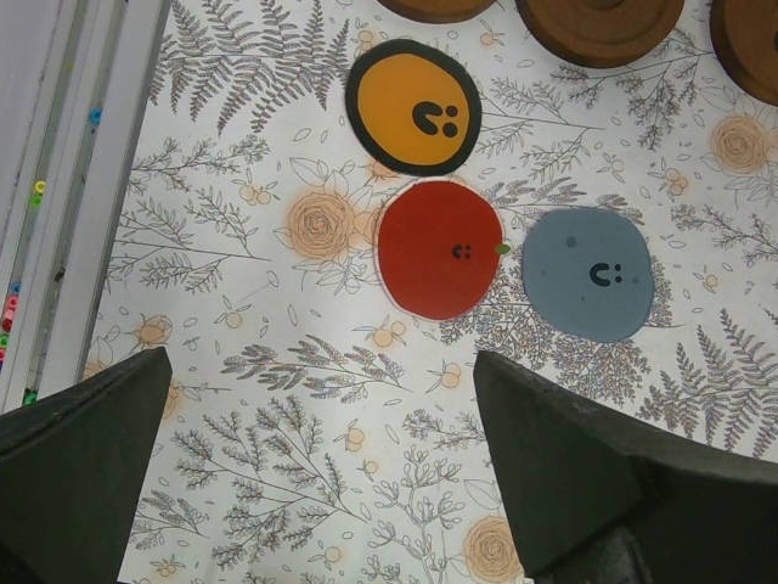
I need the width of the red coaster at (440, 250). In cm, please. 8 centimeters
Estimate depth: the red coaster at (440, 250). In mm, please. 321 millimeters
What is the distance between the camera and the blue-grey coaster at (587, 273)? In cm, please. 32 centimeters
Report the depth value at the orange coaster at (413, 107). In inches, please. 13 inches
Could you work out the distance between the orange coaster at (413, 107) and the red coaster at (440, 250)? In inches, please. 4 inches
